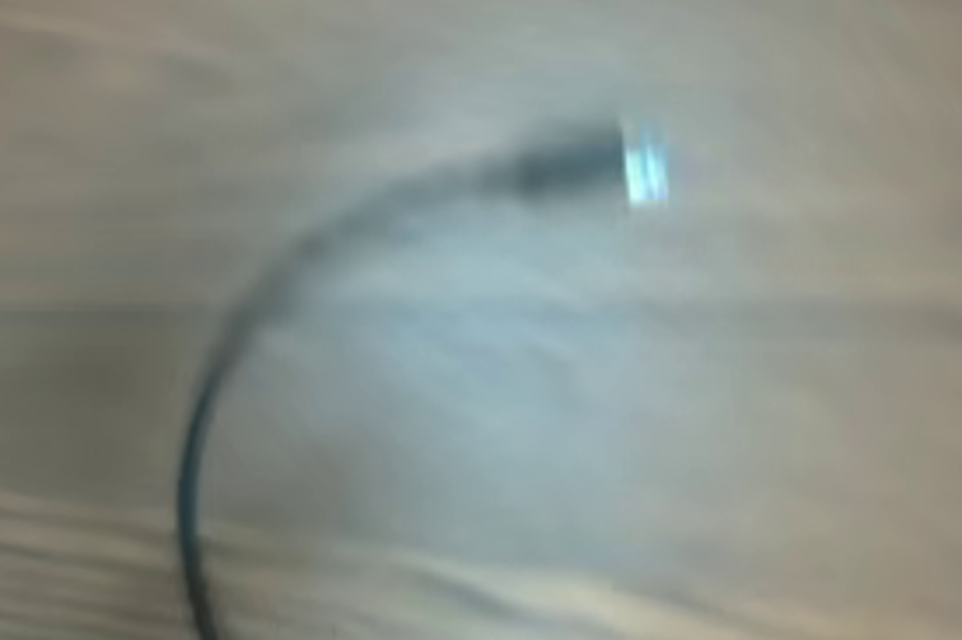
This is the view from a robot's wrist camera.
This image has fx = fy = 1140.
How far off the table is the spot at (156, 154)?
0.0 cm

